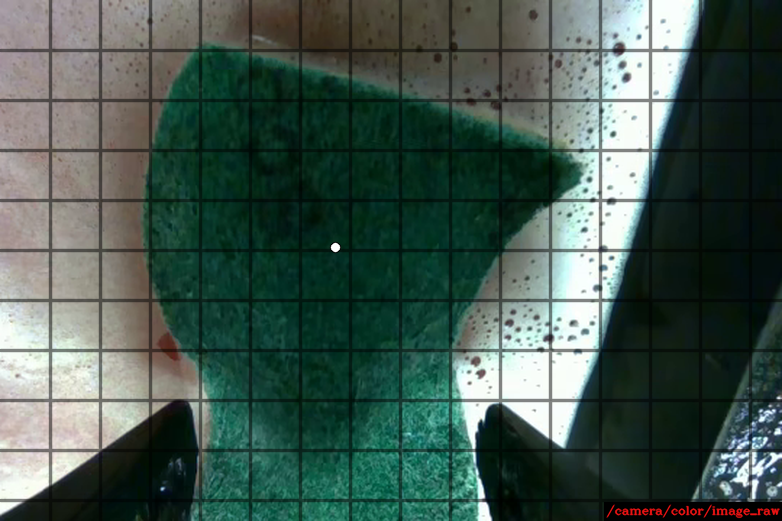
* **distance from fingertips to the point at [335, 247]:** 3.9 centimeters
